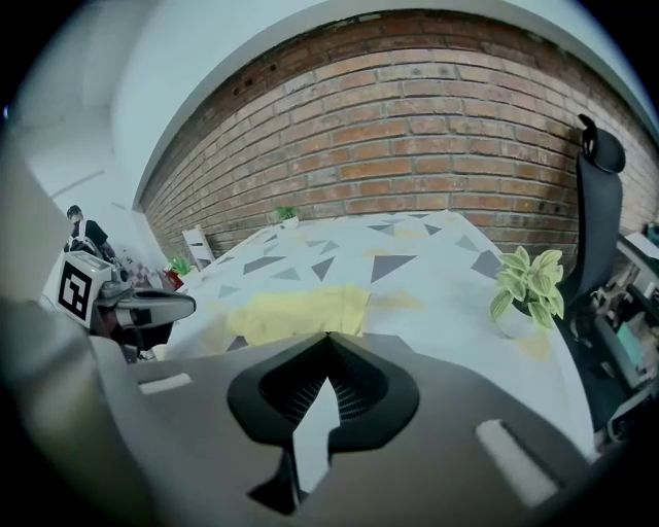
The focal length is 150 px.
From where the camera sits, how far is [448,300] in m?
0.173

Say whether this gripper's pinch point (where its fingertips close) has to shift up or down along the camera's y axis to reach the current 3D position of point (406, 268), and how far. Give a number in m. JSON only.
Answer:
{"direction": "up", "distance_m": 0.034}

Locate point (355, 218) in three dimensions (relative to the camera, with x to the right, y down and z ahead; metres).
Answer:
(0.085, -0.134, 0.530)

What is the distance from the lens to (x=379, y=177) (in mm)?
456

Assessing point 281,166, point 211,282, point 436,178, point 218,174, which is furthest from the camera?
point 218,174

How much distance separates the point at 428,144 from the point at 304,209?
0.488 m

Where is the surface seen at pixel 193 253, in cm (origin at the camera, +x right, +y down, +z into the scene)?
(-112.1, -2.5, 101.1)

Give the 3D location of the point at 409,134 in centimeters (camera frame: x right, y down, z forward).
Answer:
(23.0, -36.2, 35.8)

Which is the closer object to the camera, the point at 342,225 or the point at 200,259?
the point at 342,225

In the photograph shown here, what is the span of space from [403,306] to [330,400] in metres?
0.138

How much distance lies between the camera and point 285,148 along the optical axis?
0.489m

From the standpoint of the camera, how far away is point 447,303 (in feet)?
0.556

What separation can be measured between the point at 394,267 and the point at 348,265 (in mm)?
86

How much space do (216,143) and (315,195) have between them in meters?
0.579

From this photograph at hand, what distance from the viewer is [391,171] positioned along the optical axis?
0.434 m

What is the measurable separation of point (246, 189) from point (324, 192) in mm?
386

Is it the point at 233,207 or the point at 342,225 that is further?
the point at 233,207

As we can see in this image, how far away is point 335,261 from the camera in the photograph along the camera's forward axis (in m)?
0.316

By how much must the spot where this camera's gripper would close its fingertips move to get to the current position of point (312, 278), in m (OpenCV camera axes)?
(-0.028, -0.013, 0.175)

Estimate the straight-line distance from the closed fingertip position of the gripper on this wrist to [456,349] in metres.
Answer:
0.142

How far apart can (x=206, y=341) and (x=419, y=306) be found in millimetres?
319

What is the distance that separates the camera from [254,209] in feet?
2.215

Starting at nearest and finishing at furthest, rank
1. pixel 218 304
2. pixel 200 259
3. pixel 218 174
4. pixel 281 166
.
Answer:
pixel 218 304 < pixel 281 166 < pixel 218 174 < pixel 200 259

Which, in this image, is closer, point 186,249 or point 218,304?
point 218,304

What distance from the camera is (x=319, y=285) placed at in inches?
10.21

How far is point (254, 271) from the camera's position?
13.82 inches

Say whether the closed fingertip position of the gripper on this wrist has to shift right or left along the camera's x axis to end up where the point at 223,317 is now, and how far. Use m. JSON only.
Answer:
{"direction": "left", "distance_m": 0.182}
